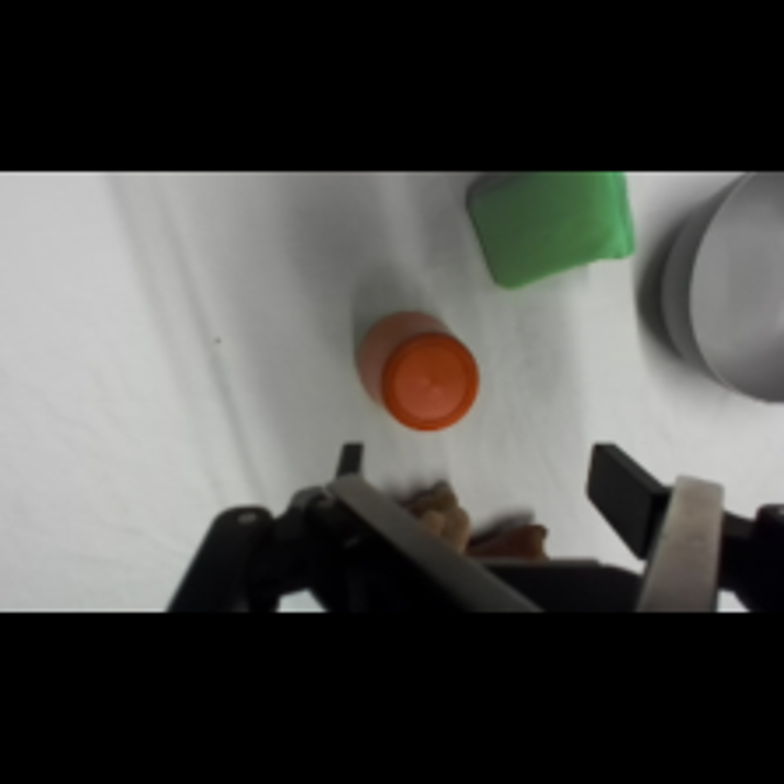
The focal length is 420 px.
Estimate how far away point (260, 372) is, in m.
0.330
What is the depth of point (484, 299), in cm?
33.4
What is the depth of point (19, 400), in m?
0.318
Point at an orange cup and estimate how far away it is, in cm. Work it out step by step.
Pixel: (411, 365)
Edges: (385, 405), (452, 338)
Span in pixels = sqrt((452 - 385)^2 + (405 - 338)^2) = 95 px
True span ≈ 5.5 cm
Distance from the camera = focal length * true span / span in pixels = 420 * 5.5 / 95 = 24.3 cm
